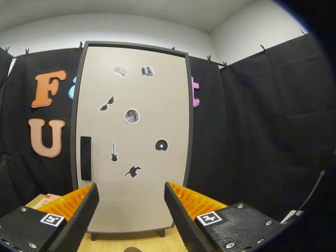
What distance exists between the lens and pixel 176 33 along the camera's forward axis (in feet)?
4.53

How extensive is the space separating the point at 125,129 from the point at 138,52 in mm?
282

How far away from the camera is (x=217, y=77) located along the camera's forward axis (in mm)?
1176

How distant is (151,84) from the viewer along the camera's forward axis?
404 millimetres

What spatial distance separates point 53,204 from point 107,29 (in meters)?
1.60

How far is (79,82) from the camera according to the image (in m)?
0.32

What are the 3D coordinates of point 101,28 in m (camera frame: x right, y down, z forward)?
(-0.580, -1.148, 0.997)

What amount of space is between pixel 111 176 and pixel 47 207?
32.0 centimetres

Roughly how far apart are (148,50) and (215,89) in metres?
0.92

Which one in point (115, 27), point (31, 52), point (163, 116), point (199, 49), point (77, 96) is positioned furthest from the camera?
point (199, 49)

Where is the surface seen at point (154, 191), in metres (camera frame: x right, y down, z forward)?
(-0.031, 0.237, 0.407)

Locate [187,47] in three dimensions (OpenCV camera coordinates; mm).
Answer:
(290, -1019, 1426)

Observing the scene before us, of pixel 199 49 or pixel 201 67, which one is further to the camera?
pixel 199 49

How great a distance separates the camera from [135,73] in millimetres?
387

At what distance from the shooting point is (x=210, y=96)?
120.6cm

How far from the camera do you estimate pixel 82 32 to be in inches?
35.82

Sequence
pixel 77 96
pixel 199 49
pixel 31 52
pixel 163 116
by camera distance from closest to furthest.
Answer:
pixel 77 96, pixel 163 116, pixel 31 52, pixel 199 49

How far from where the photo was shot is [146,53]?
1.321 feet

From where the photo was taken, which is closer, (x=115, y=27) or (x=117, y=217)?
(x=117, y=217)

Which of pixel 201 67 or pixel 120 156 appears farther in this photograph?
pixel 201 67

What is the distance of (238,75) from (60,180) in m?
1.61

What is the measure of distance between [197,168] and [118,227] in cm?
89.4

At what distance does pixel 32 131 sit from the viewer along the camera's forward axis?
2.084 ft
